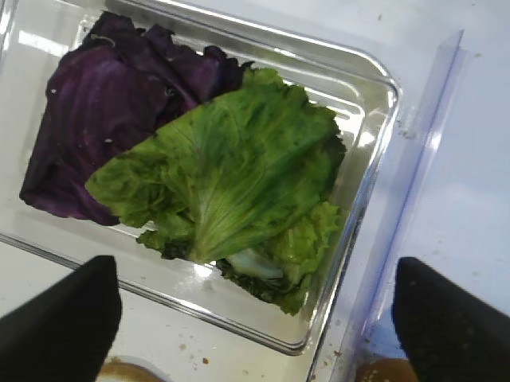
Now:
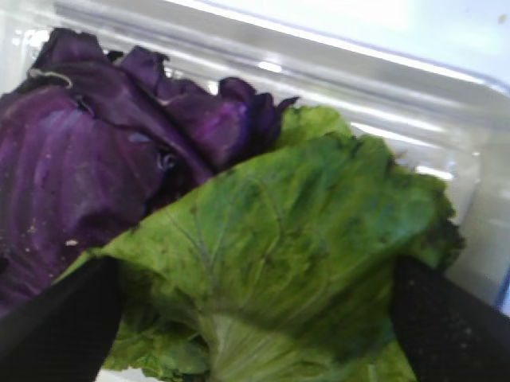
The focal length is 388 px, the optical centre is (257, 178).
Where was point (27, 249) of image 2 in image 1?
[80, 145]
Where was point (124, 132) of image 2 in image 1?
[145, 74]
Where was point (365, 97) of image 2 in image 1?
[295, 66]
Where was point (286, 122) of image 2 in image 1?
[245, 77]
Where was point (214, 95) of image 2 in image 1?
[201, 55]
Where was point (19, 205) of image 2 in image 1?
[76, 119]
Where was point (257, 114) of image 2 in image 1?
[226, 69]
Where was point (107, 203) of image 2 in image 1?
[133, 116]
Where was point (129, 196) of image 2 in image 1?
[147, 112]
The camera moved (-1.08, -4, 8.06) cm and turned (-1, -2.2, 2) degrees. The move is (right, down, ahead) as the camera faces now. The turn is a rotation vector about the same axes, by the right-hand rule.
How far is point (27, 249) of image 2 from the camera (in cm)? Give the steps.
In image 1: (80, 145)
Lens distortion: small
With the camera's turn undone = (80, 145) rotated by (1, 2.2, -2) degrees = (96, 145)
Shift in y = 145 − 249 = -104 px
Pixels from centre = 145 − 178 = -33 px
Depth = (focal length × move down − pixels from centre × move ahead) ÷ shift = (388 × (-4) − (-33) × 8.06) ÷ (-104) = (-1552 − (-265.98)) ÷ (-104) = -1286.02 ÷ (-104) = 12.4 cm
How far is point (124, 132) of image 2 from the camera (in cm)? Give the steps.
In image 1: (145, 74)
Lens distortion: small
With the camera's turn undone = (145, 74) rotated by (1, 2.2, -2) degrees = (157, 72)
Shift in y = 72 − 132 = -60 px
Pixels from centre = 72 − 178 = -106 px
Depth = (focal length × move down − pixels from centre × move ahead) ÷ shift = (388 × (-4) − (-106) × 8.06) ÷ (-60) = (-1552 − (-854.36)) ÷ (-60) = -697.64 ÷ (-60) = 11.6 cm
